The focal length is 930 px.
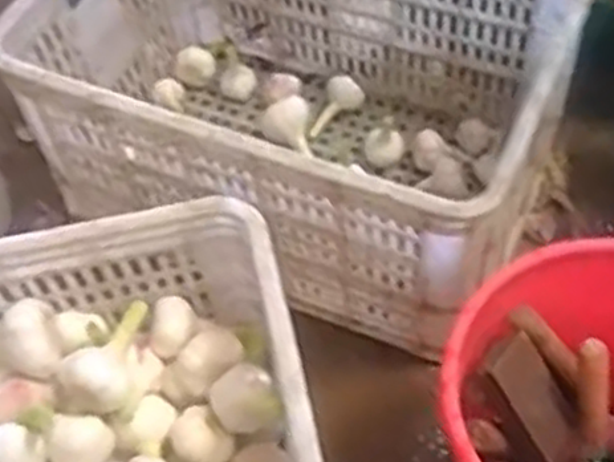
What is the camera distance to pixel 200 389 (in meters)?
0.838

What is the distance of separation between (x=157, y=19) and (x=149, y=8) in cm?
2.3

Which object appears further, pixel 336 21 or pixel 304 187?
pixel 336 21

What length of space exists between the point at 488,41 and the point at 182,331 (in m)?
0.511

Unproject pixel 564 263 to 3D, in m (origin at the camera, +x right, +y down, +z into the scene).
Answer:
(0.221, 0.028, 0.797)

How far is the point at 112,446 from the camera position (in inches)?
31.88

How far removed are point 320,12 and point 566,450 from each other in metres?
0.615

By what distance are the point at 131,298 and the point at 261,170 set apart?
16.9 cm

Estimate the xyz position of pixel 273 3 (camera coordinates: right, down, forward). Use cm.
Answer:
(-4.2, -28.6, 119.1)

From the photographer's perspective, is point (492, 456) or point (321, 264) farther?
point (321, 264)

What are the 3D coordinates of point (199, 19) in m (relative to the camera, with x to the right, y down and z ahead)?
(-0.142, -0.279, 1.252)

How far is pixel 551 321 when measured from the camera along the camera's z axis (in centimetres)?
81.8

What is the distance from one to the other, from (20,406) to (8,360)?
0.044m

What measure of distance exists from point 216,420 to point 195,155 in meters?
0.253

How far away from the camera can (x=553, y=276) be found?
0.800 meters

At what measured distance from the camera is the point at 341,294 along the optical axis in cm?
99.3

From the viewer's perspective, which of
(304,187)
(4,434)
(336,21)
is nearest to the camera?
(4,434)

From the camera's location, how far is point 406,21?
1115mm

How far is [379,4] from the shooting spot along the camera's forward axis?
3.656 ft

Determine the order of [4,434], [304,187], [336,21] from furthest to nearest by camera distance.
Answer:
[336,21] → [304,187] → [4,434]

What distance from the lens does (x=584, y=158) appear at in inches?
45.43

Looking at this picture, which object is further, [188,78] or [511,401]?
[188,78]

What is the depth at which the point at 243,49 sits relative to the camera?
1.266 meters
